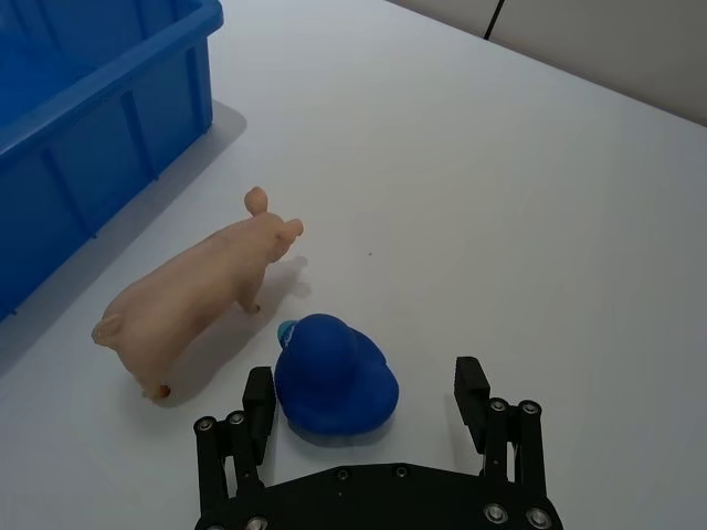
Query: how much behind the blue rounded toy seen at x=331, y=375 is the blue box seen at x=101, y=145
[mm] Reply in plain English.
Result: The blue box seen at x=101, y=145 is farther by 35 mm.
Query: How far off is the pale pink pig doll seen at x=199, y=305 from whoever took this picture? [mm] Reply in plain English.
Result: Around 159 mm.
Query: How much farther from the camera is point x=557, y=84 than point x=112, y=460? [mm] Reply in plain English.
Result: I'd say 226 mm.
Query: From where this photo was taken, how far away is point x=123, y=389? [mm] Reply in plain English.
Result: It's roughly 178 mm from the lens.
Query: what depth is point x=391, y=161 at
[mm] Reply in plain English.
Result: Roughly 294 mm.
Query: For this image, determine the depth of point x=621, y=469. [mm] Reply in plain English.
Result: That's 195 mm.
Query: Depth to point x=438, y=451, please. [mm] Reply in plain English.
Result: I'd estimate 187 mm.
Query: I want to know how far point x=418, y=155 is from the camera. [mm] Reply in plain English.
Result: Approximately 303 mm.
